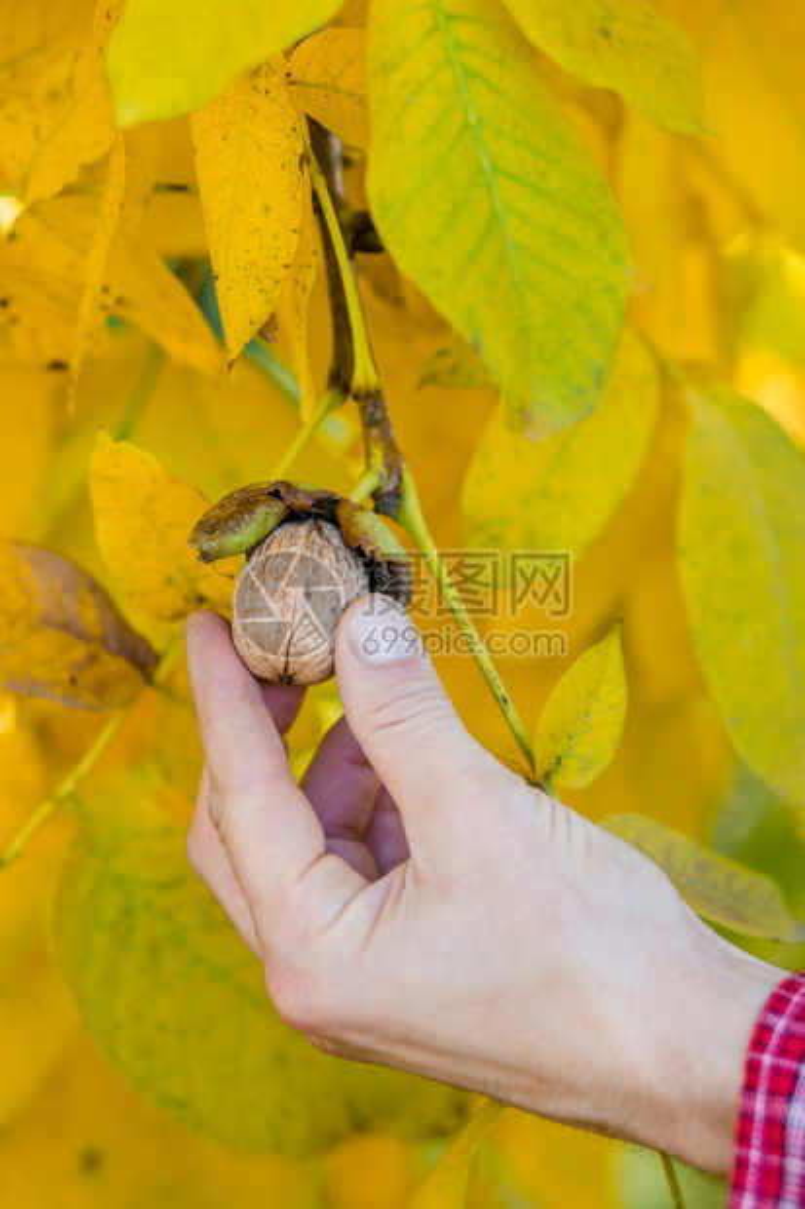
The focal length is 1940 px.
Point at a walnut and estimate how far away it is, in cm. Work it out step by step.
Location: (299, 572)
Endpoints: (293, 484), (306, 683)
Span in pixels = sqrt((306 - 293)^2 + (683 - 484)^2) = 199 px
True span ≈ 4.6 cm
Distance = focal length * true span / span in pixels = 1940 * 4.6 / 199 = 44.8 cm
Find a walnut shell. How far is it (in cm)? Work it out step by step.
Location: (295, 601)
Endpoints: (269, 679), (322, 521)
Span in pixels = sqrt((322 - 269)^2 + (679 - 521)^2) = 167 px
True span ≈ 3.9 cm
Distance = focal length * true span / span in pixels = 1940 * 3.9 / 167 = 45.3 cm
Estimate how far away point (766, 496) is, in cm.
51.4
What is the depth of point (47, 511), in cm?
54.7
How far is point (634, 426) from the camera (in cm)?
50.8
